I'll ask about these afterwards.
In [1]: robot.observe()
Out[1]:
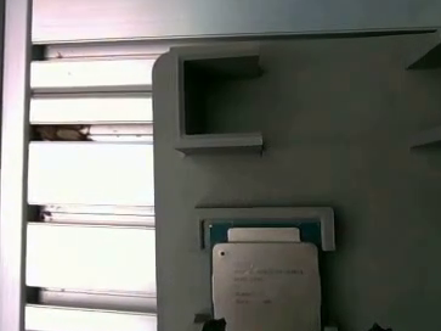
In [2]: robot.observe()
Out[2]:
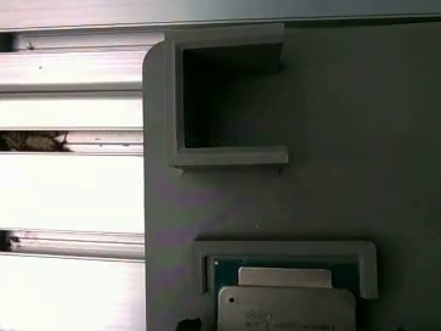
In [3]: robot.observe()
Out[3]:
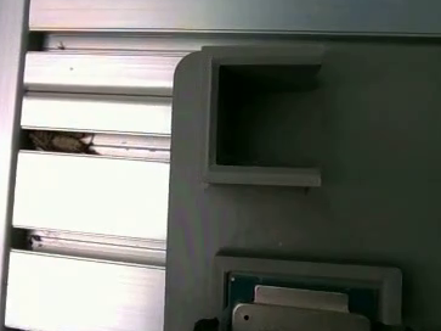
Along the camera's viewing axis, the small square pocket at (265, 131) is 6.6 inches out.
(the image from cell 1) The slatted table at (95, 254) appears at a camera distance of 8.6 inches.
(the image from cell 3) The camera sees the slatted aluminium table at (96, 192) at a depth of 7.0 inches.
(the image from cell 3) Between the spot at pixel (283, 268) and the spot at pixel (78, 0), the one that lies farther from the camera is the spot at pixel (78, 0).
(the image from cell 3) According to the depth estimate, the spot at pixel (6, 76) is 7.1 inches from the camera.
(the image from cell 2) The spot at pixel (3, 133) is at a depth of 7.2 inches.
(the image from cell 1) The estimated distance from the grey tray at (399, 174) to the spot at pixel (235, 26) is 3.7 inches.
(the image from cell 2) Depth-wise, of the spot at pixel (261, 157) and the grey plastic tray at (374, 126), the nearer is the spot at pixel (261, 157).
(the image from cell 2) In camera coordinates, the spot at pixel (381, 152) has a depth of 6.4 inches.
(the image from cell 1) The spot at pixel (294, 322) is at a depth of 7.5 inches.
